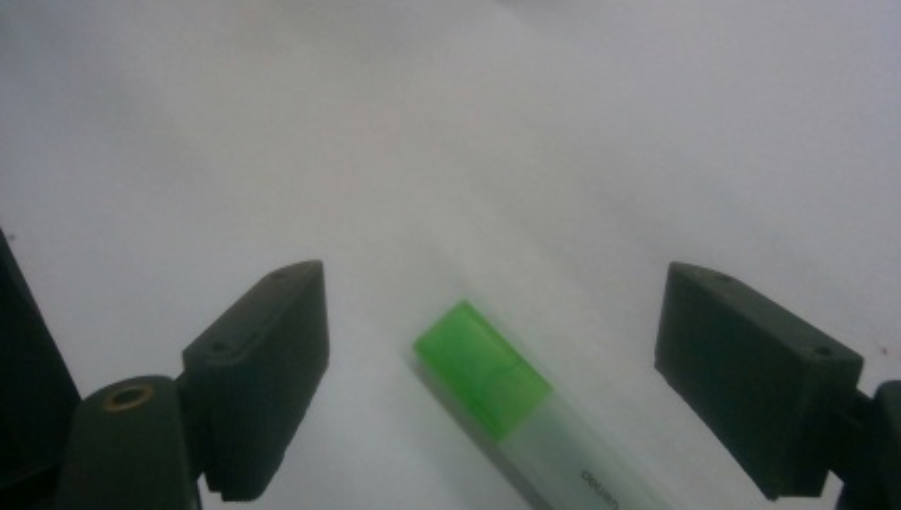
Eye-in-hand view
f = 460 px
width of the green cap at (483, 370) in scene = 0.9 inches.
true length of the green cap at (483, 370) = 1.5 inches.
est. distance the green highlighter at (576, 466) to the green cap at (483, 370) = 1.5 inches.
distance camera to the green cap at (483, 370) = 5.6 inches.
